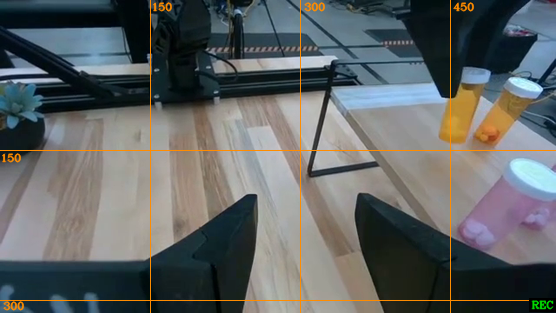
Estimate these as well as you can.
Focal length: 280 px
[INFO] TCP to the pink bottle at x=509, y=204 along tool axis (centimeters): 4.6
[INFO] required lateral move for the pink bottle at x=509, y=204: right
